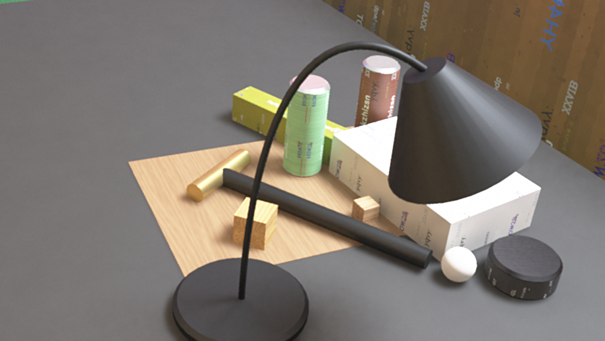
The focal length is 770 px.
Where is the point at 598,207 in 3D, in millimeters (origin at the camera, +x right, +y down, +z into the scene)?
(407, 51, 1056)

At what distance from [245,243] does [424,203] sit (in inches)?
7.88

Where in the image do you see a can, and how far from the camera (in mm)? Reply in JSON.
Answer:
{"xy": [377, 90], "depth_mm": 1072}

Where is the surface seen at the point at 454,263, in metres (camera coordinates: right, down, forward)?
(0.172, 0.106, 0.874)

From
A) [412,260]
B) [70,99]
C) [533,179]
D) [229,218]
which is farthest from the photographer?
[70,99]

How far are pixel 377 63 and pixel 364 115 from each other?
0.076 m

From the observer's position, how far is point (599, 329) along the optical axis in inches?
33.34

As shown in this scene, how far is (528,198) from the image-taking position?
3.161 ft

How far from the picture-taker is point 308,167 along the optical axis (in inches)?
41.14

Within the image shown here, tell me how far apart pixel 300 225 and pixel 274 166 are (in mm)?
141

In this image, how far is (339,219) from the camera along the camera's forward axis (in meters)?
0.939

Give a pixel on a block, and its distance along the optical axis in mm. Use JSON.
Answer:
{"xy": [260, 226], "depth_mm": 897}

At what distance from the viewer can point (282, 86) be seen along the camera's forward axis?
1294mm

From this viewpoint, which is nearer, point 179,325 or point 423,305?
point 179,325

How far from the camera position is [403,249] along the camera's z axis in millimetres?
903

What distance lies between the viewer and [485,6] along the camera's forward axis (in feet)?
4.663

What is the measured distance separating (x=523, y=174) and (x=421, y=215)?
0.261m

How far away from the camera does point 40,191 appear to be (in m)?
0.980

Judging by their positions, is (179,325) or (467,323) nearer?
(179,325)
